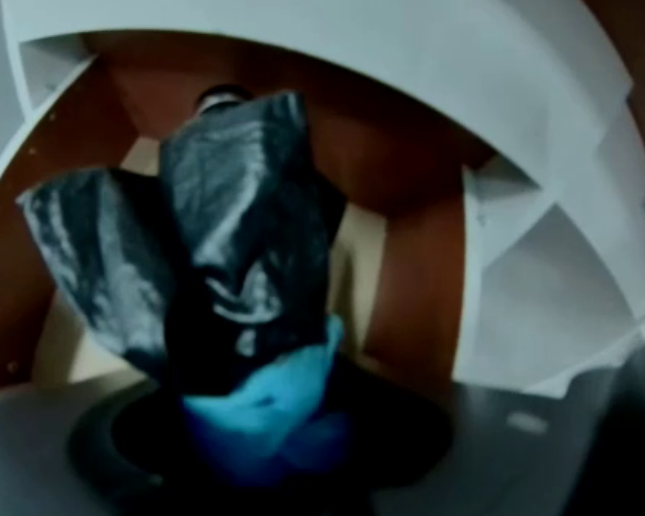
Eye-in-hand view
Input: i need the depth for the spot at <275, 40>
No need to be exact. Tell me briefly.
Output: The distance between the lens and the spot at <275, 40> is 6 cm.
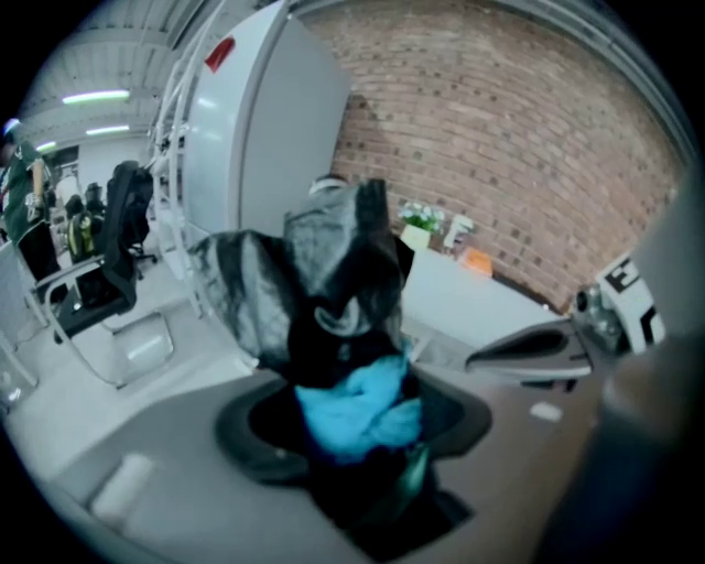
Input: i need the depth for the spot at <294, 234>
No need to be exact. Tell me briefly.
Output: The distance between the lens and the spot at <294, 234> is 8 cm.
